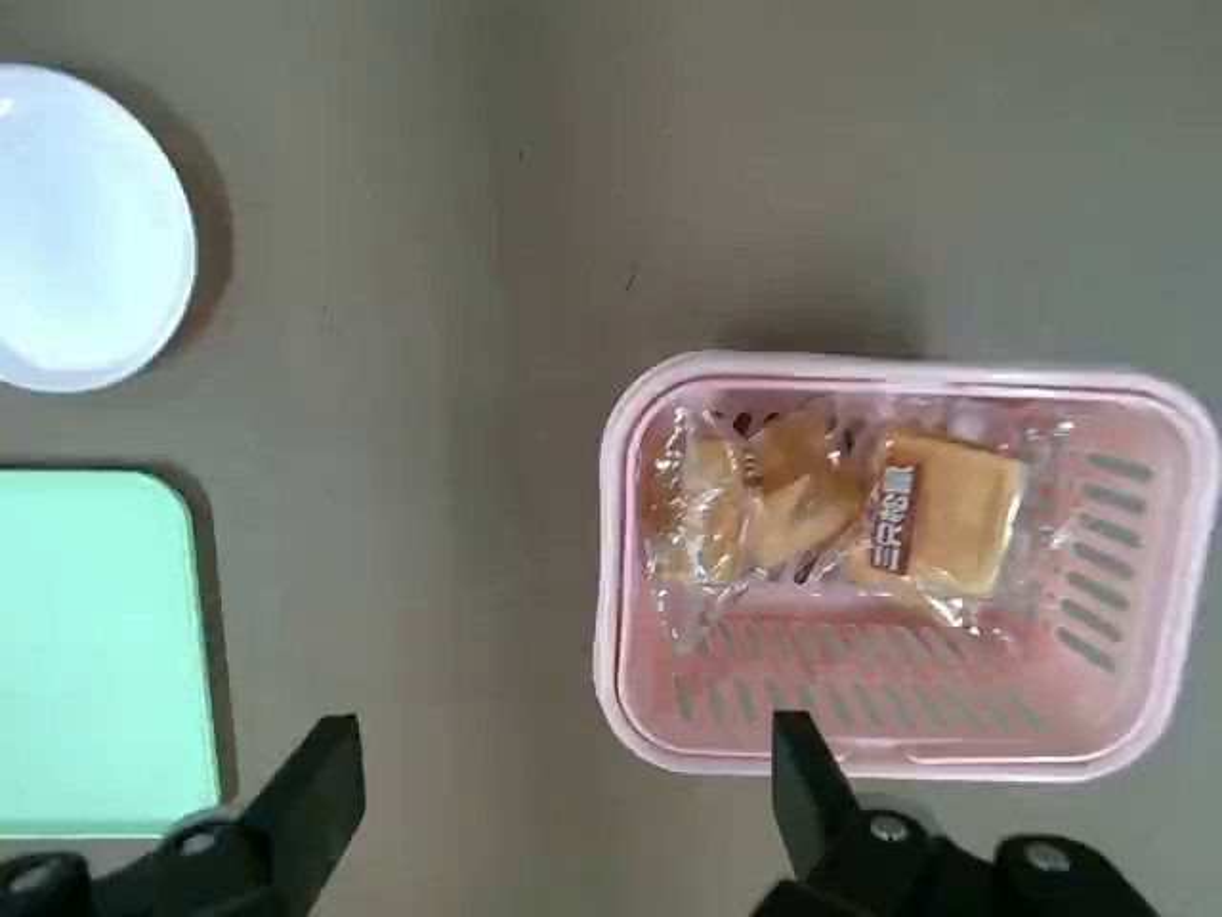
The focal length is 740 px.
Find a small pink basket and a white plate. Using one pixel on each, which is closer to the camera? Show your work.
Small pink basket: pixel (1062, 702), depth ≈ 39.1 cm
White plate: pixel (96, 211), depth ≈ 44.5 cm
Comparison: 39.1 < 44.5
Closer to the camera: small pink basket
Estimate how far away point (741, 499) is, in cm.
33.9
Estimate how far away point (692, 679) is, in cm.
41.4
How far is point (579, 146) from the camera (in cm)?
44.3
